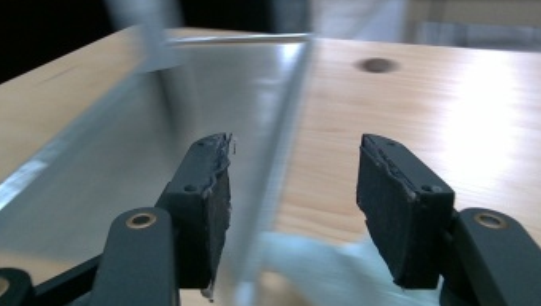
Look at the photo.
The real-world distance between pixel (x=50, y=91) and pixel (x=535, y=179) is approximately 59.3 centimeters.
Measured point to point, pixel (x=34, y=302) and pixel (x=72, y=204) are 28.3 centimeters apart.
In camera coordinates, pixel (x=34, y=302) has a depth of 5.5 centimeters.
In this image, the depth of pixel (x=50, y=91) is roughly 50.3 centimeters.
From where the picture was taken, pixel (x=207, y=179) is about 7.6 centimeters away.
